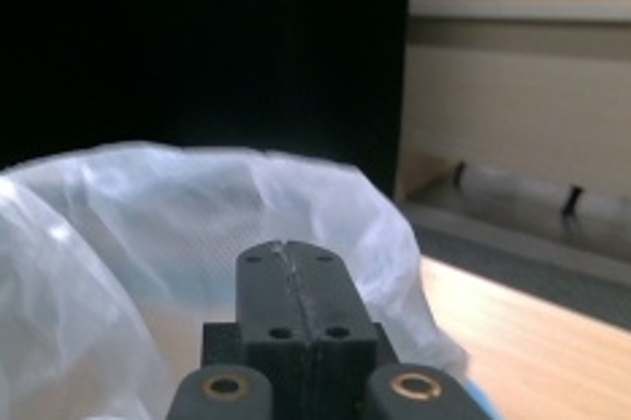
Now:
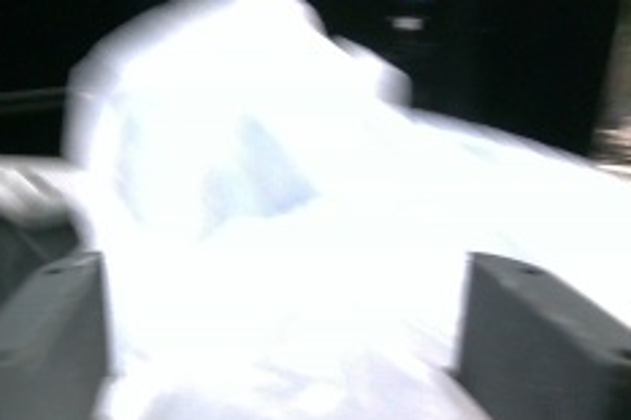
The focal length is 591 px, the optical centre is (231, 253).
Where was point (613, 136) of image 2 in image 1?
out of view
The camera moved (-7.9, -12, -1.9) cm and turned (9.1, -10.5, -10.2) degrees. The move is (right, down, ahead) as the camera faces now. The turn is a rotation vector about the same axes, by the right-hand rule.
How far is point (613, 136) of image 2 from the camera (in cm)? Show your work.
In image 1: out of view, so can't triangulate
Depth ≈ 187.1 cm
